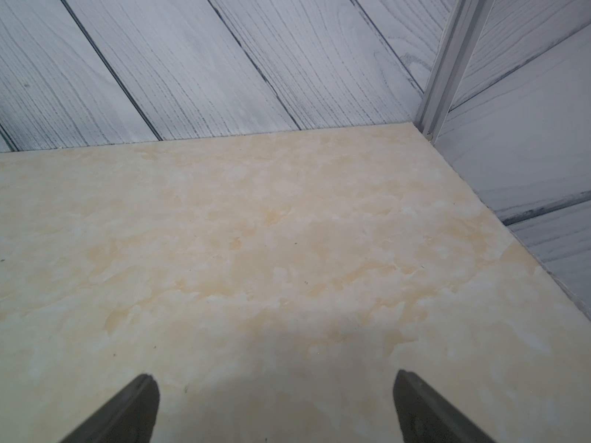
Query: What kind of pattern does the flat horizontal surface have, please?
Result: Marble-like, with cream and tan veining
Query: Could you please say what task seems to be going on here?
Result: No particular task is evident, as the gripper is simply facing an empty surface.
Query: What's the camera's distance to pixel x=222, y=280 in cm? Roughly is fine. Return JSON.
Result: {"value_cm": 20}
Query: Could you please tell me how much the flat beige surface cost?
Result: Can't tell from the photo.
